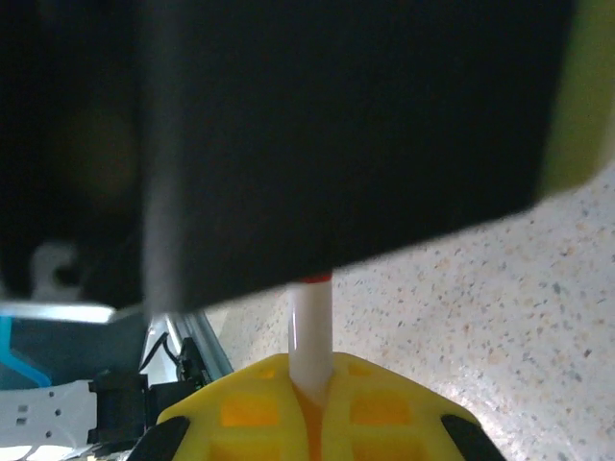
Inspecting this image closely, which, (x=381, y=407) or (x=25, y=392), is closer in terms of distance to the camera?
(x=381, y=407)

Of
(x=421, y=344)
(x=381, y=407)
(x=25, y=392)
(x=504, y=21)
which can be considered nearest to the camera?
(x=504, y=21)

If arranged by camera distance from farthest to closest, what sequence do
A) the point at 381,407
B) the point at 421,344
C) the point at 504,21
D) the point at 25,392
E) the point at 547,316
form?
the point at 25,392 > the point at 421,344 > the point at 547,316 > the point at 381,407 > the point at 504,21

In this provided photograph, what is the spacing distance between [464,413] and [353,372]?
0.024m

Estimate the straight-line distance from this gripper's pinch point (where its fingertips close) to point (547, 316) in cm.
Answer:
13.8

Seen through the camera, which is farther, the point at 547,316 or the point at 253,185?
the point at 547,316

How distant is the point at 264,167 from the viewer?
31 millimetres

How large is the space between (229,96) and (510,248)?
19.8cm

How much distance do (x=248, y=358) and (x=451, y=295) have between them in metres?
0.263

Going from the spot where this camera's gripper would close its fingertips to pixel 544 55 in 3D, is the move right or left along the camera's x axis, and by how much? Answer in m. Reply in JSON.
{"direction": "right", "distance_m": 0.017}

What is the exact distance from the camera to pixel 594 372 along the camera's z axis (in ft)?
0.521

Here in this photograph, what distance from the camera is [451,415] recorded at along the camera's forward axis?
0.203 feet

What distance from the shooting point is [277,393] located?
71 mm

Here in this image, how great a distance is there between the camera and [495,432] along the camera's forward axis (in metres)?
0.190

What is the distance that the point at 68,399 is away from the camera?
1.200 feet

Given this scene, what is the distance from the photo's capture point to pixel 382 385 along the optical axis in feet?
0.237

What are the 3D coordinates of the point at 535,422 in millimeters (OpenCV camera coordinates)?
(107, 89, 175)

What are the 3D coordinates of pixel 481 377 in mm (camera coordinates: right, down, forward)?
(92, 76, 198)

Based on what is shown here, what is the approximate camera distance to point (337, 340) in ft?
0.967

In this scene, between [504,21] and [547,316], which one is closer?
[504,21]

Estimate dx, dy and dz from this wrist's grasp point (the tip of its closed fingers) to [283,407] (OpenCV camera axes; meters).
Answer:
(-0.006, -0.003, -0.025)

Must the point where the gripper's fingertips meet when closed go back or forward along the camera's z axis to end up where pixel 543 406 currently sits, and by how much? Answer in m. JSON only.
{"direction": "forward", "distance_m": 0.080}

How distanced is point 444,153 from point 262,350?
1.253 feet

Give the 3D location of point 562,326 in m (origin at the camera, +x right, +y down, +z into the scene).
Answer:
(0.116, 0.042, 0.170)

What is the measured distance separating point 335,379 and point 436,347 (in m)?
0.167

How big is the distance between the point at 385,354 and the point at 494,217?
23.9 centimetres

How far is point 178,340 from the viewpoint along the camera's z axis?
23.27 inches
